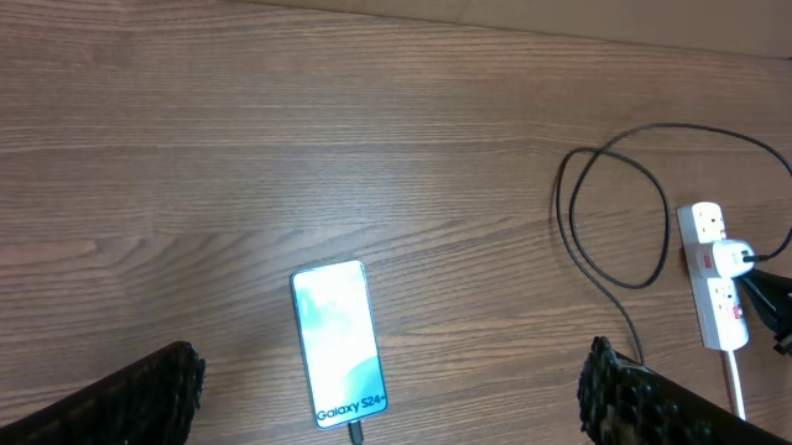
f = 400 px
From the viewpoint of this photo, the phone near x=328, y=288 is 41.5 cm away.
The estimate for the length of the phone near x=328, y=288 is 15.8 cm.
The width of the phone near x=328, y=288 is 7.4 cm.
